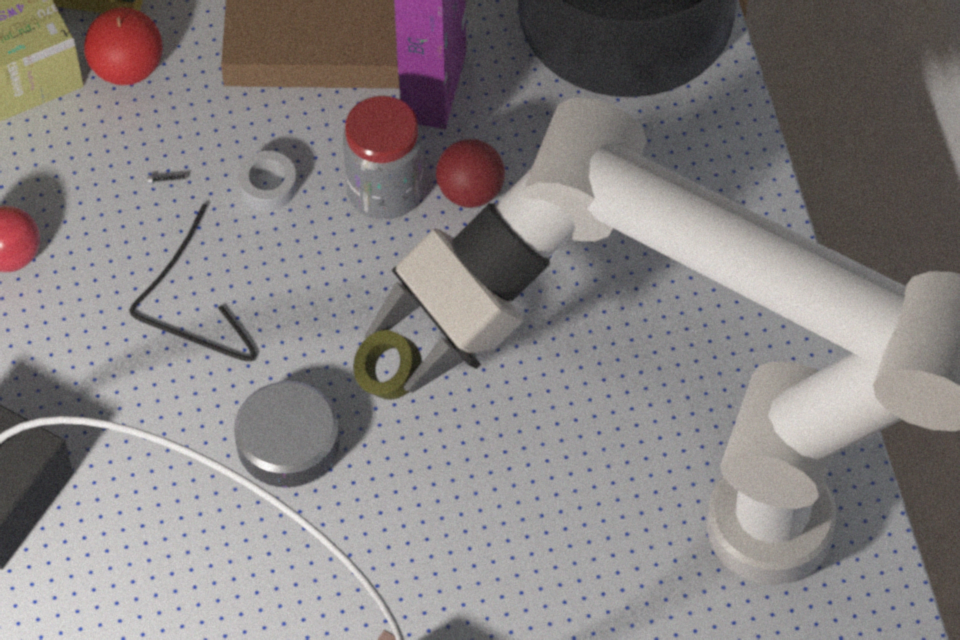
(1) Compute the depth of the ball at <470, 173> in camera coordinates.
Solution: 2.67 meters
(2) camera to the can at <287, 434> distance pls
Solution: 2.57 meters
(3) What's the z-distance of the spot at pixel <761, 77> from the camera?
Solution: 2.79 meters
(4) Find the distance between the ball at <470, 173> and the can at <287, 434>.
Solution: 0.28 meters
